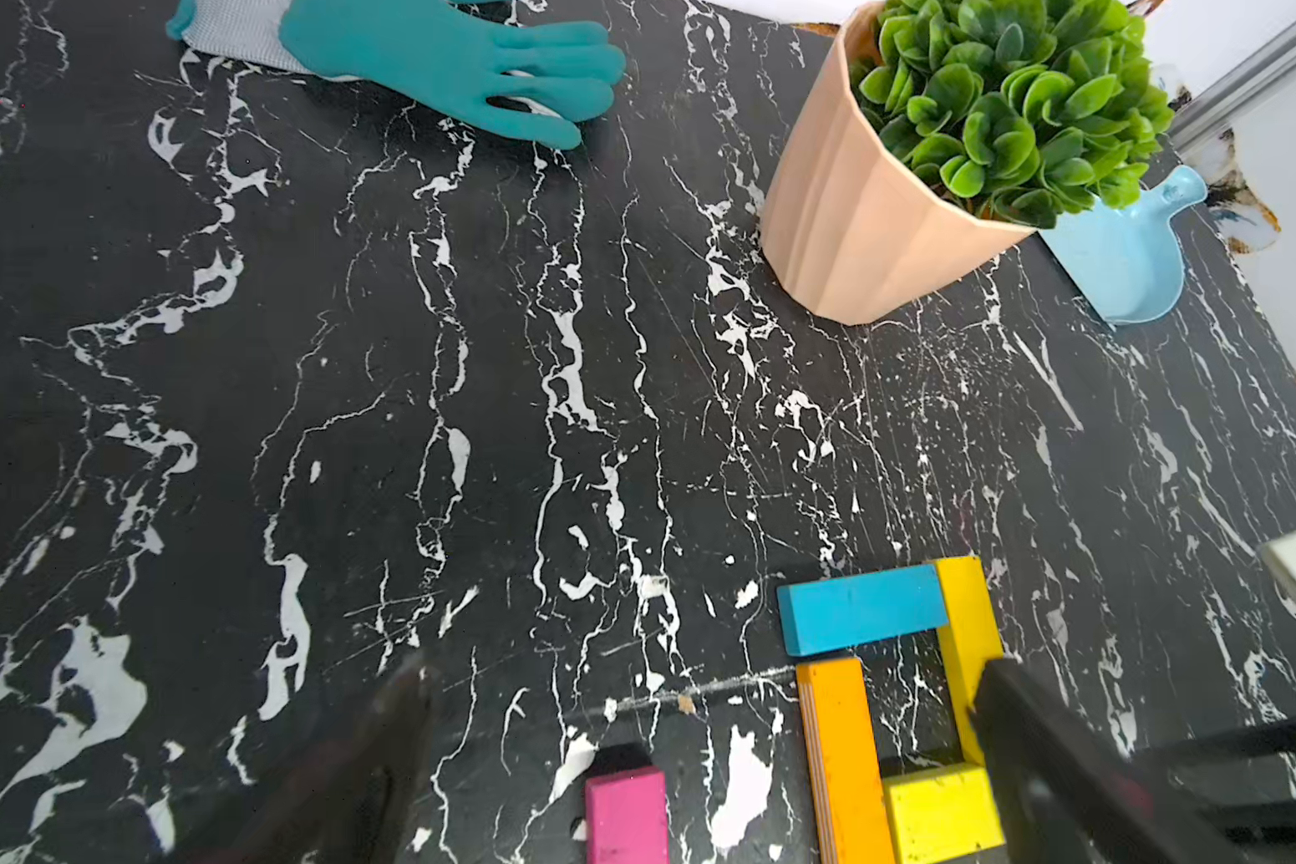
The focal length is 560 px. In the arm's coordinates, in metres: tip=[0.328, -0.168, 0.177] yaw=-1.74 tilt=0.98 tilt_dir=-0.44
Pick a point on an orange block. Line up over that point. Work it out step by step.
Orange block: at (841, 749)
Spot straight below the gripper: (563, 682)
Gap right in the picture ~ 0.121 m
Gap up in the picture ~ -0.026 m
Picture right, in the arm's axes = (cos(yaw), sin(yaw)) = (cos(-1.74), sin(-1.74)) = (-0.168, -0.986)
Picture up, in the arm's axes = (-sin(yaw), cos(yaw)) = (0.986, -0.168)
Move = gap right * picture right + gap up * picture up = 0.121 * (-0.168, -0.986) + (-0.026) * (0.986, -0.168) = (-0.046, -0.115) m
New position = tip + move = (0.328, -0.168) + (-0.046, -0.115) = (0.282, -0.283) m
Length of the move = sqrt((-0.046)**2 + (-0.115)**2) = 0.124 m
Lined up before moving (within 0.02 m)? 0.124 >= 0.02, so no
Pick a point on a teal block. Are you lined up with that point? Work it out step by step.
Teal block: at (841, 612)
Spot straight below the gripper: (563, 682)
Gap right in the picture ~ 0.126 m
Gap up in the picture ~ 0.027 m
Picture right, in the arm's axes = (cos(yaw), sin(yaw)) = (cos(-1.74), sin(-1.74)) = (-0.168, -0.986)
Picture up, in the arm's axes = (-sin(yaw), cos(yaw)) = (0.986, -0.168)
Move = gap right * picture right + gap up * picture up = 0.126 * (-0.168, -0.986) + 0.027 * (0.986, -0.168) = (0.005, -0.129) m
New position = tip + move = (0.328, -0.168) + (0.005, -0.129) = (0.333, -0.297) m
Length of the move = sqrt(0.005**2 + (-0.129)**2) = 0.129 m
Lined up (within 0.02 m)? 0.129 >= 0.02, so no
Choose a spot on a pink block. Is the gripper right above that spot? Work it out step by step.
Pink block: at (629, 842)
Spot straight below the gripper: (563, 682)
Gap right in the picture ~ 0.028 m
Gap up in the picture ~ -0.050 m
Picture right, in the arm's axes = (cos(yaw), sin(yaw)) = (cos(-1.74), sin(-1.74)) = (-0.168, -0.986)
Picture up, in the arm's axes = (-sin(yaw), cos(yaw)) = (0.986, -0.168)
Move = gap right * picture right + gap up * picture up = 0.028 * (-0.168, -0.986) + (-0.050) * (0.986, -0.168) = (-0.054, -0.019) m
New position = tip + move = (0.328, -0.168) + (-0.054, -0.019) = (0.274, -0.187) m
Length of the move = sqrt((-0.054)**2 + (-0.019)**2) = 0.057 m
Lined up (within 0.02 m)? 0.057 >= 0.02, so no
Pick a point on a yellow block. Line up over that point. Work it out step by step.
Yellow block: at (941, 800)
Spot straight below the gripper: (563, 682)
Gap right in the picture ~ 0.170 m
Gap up in the picture ~ -0.046 m
Picture right, in the arm's axes = (cos(yaw), sin(yaw)) = (cos(-1.74), sin(-1.74)) = (-0.168, -0.986)
Picture up, in the arm's axes = (-sin(yaw), cos(yaw)) = (0.986, -0.168)
Move = gap right * picture right + gap up * picture up = 0.170 * (-0.168, -0.986) + (-0.046) * (0.986, -0.168) = (-0.074, -0.160) m
New position = tip + move = (0.328, -0.168) + (-0.074, -0.160) = (0.254, -0.328) m
Length of the move = sqrt((-0.074)**2 + (-0.160)**2) = 0.176 m
Lined up before moving (within 0.02 m)? 0.176 >= 0.02, so no
